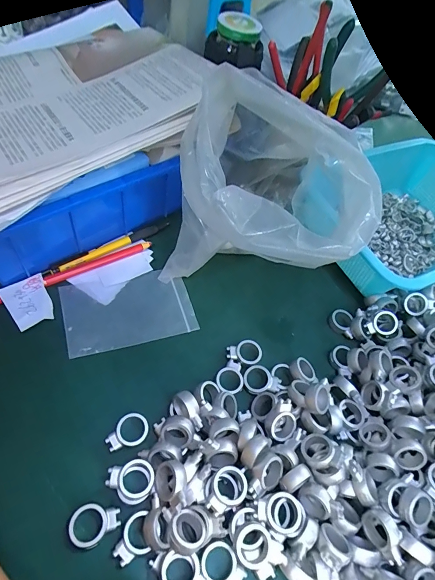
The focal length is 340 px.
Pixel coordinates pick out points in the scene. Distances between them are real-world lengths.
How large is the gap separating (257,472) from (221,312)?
157 millimetres

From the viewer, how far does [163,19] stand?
1.311 feet

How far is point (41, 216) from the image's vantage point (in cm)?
29.0

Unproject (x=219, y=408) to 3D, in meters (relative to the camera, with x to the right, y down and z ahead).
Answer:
(0.001, 0.099, 0.286)

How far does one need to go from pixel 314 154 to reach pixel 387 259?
0.679 ft

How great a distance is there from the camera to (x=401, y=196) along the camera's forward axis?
0.510m

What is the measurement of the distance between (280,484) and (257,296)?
0.610 ft

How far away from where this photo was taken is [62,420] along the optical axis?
28.9 cm

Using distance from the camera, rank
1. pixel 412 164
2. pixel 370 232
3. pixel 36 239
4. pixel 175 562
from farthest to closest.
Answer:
1. pixel 412 164
2. pixel 36 239
3. pixel 370 232
4. pixel 175 562

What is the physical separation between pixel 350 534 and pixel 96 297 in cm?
30.2

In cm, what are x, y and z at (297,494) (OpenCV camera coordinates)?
(6.4, 16.3, 27.3)

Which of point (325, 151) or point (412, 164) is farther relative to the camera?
point (412, 164)

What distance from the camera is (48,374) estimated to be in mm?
304

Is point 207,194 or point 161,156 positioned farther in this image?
point 161,156

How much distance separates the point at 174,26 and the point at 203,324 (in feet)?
1.114

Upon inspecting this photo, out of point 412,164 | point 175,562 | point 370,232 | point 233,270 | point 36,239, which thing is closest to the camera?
point 175,562

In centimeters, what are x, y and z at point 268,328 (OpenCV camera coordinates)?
(5.4, 4.1, 36.4)

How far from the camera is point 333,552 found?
0.241m

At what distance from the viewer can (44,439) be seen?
0.917 feet

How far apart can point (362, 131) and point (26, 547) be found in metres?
0.663

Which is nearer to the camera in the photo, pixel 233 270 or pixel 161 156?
pixel 161 156

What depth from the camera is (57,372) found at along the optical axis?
305 millimetres

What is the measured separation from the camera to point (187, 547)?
0.229 metres
